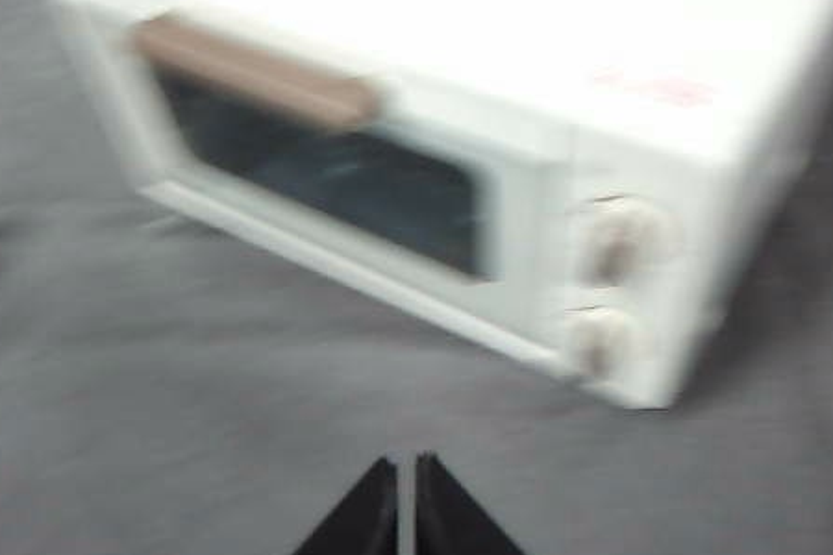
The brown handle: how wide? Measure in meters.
0.025
